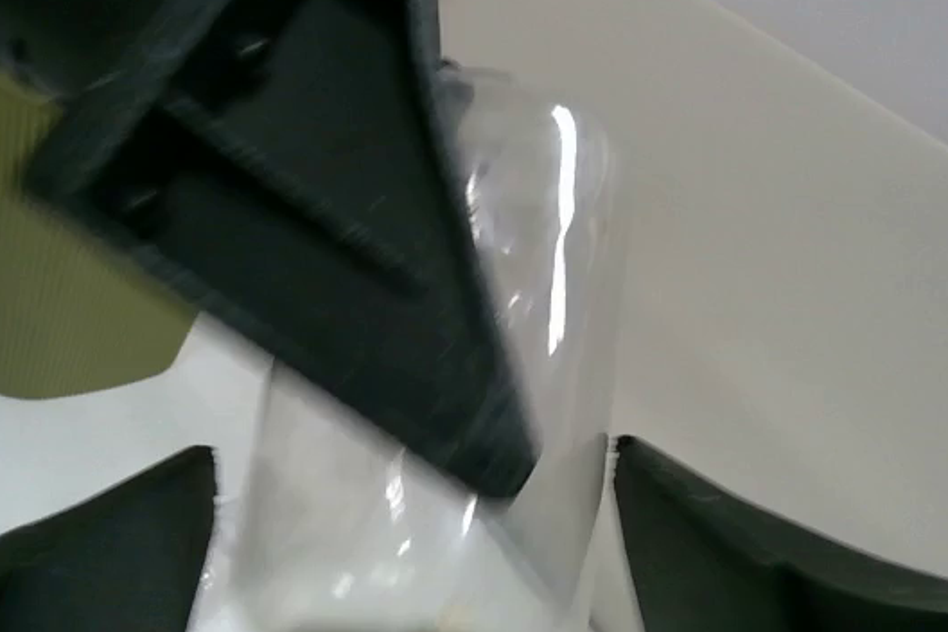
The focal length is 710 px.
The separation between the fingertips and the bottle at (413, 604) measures 36 mm.
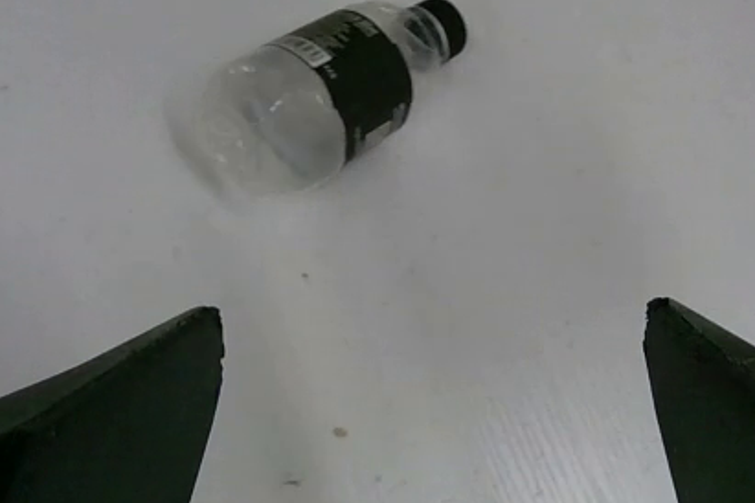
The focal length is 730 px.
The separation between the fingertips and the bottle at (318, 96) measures 164 mm.
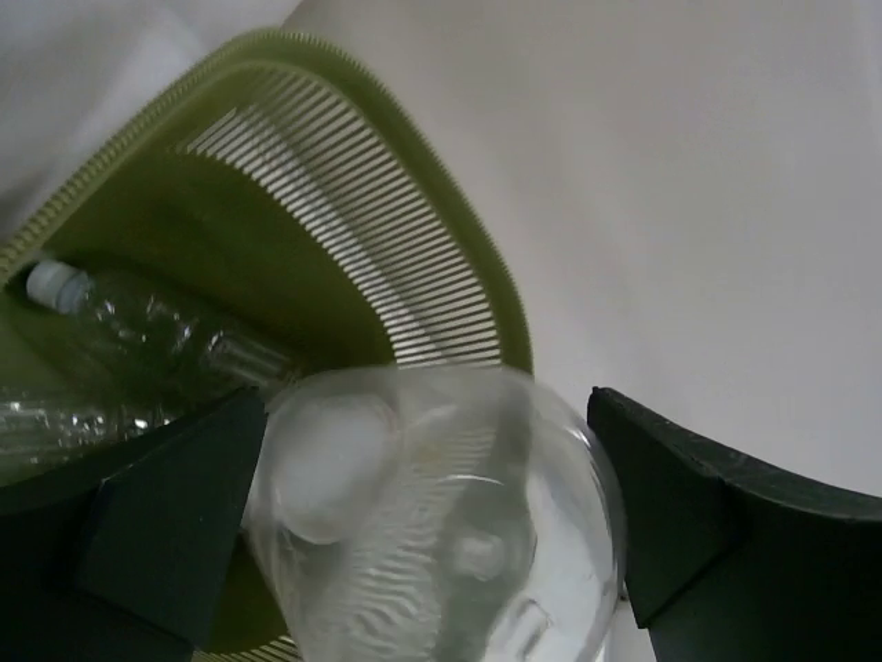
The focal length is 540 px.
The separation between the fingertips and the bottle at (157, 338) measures 298 mm.
